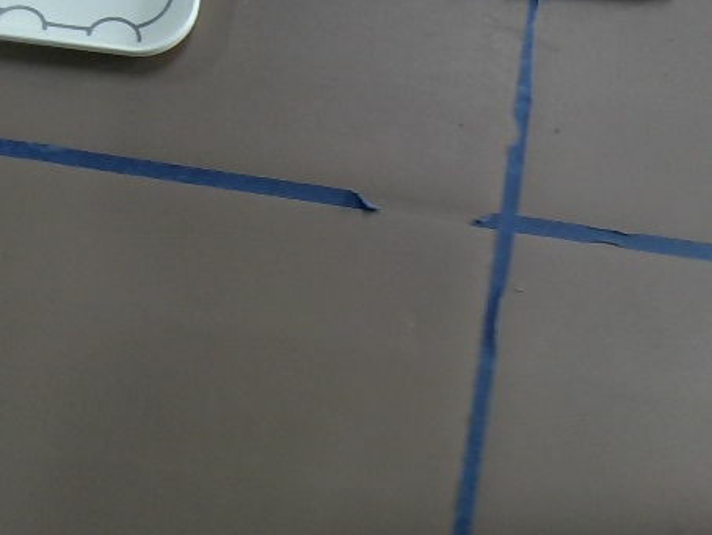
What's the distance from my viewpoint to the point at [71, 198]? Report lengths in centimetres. About 40.8 centimetres.
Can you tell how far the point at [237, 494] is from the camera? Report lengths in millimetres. Depth: 387 millimetres.
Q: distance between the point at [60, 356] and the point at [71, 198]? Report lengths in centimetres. They're about 8.8 centimetres apart.
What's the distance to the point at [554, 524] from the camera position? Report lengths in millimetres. It's 386 millimetres away.
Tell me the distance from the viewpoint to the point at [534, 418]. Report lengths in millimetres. Somewhere near 394 millimetres.
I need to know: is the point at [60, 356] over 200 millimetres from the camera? yes
